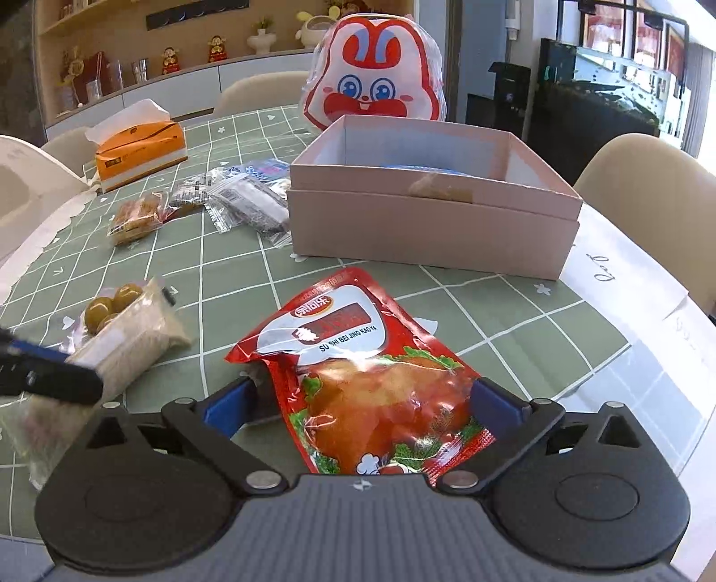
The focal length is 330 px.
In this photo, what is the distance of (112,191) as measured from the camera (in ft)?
1.296

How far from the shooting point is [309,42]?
113.7 centimetres

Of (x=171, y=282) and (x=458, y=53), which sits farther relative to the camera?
(x=458, y=53)

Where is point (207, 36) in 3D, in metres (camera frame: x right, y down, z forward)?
(-0.717, -1.237, 1.053)

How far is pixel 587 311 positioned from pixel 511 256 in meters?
0.069

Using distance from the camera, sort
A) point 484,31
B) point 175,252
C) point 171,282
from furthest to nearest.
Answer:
point 484,31 → point 175,252 → point 171,282

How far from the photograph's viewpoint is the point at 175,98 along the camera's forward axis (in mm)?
1015

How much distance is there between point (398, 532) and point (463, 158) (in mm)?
388

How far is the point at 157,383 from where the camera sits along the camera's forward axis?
6.10 inches

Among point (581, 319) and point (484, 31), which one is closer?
point (581, 319)

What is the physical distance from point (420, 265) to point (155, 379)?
0.186 meters

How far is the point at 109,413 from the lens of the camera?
0.071m

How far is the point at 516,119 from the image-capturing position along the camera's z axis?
1.920 metres

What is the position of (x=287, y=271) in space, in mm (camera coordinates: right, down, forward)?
(-52, -22, 229)

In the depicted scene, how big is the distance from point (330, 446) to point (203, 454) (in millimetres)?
59

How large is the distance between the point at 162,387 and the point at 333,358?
0.103 m

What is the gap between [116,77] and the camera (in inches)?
36.90

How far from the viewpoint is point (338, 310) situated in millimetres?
148

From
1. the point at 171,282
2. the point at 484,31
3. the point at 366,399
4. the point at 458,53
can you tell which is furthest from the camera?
the point at 458,53

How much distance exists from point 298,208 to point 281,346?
0.117 metres

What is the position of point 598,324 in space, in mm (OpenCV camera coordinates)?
(162, 15, 187)

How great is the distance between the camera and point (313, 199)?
0.690 feet
